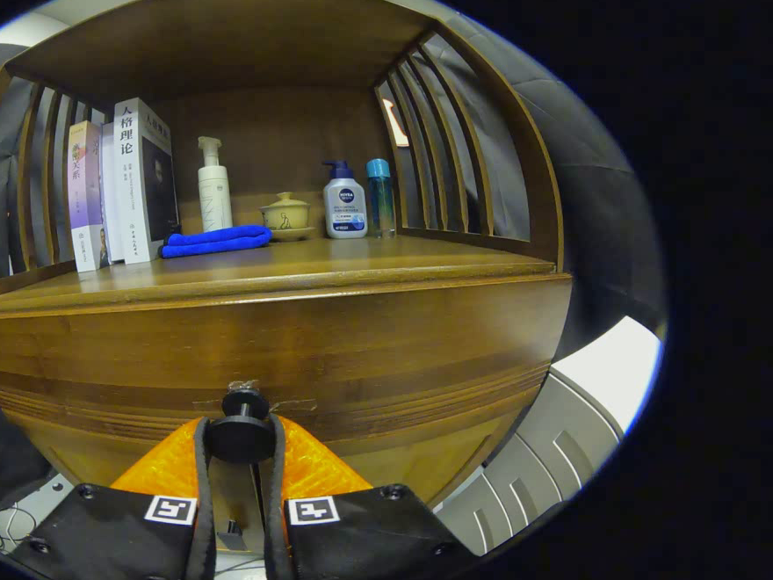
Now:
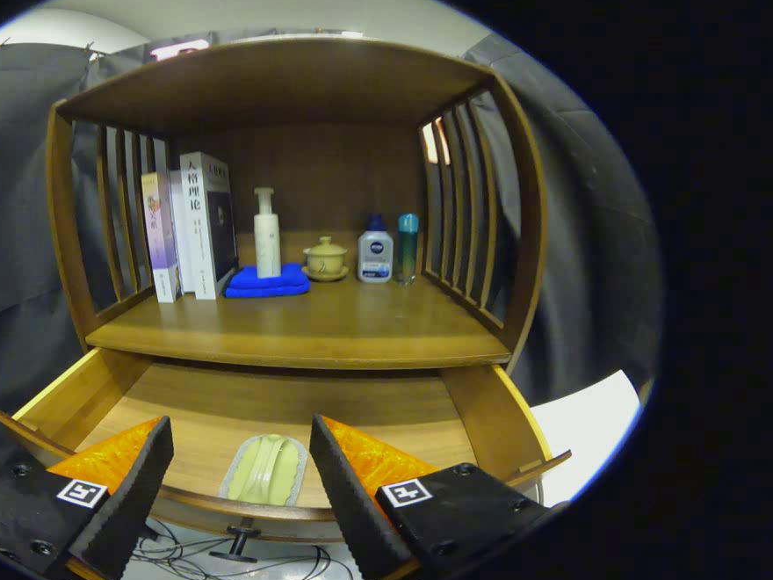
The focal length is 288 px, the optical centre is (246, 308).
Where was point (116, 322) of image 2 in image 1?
[20, 290]
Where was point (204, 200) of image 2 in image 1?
[138, 146]
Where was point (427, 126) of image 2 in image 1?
[383, 85]
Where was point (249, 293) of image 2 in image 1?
[193, 249]
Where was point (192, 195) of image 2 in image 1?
[124, 139]
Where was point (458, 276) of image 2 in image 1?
[447, 218]
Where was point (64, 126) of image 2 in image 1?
[10, 77]
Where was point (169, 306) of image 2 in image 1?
[90, 273]
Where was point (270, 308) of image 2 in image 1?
[220, 257]
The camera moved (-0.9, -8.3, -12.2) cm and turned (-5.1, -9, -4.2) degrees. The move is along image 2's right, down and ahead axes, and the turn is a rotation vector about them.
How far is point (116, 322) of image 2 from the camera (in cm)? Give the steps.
Match in image 1: (20, 290)
Lens distortion: too large to triangulate
Estimated depth ≈ 38.7 cm
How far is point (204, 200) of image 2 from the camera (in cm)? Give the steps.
Match in image 1: (138, 146)
Lens distortion: too large to triangulate
Estimated depth ≈ 39.6 cm
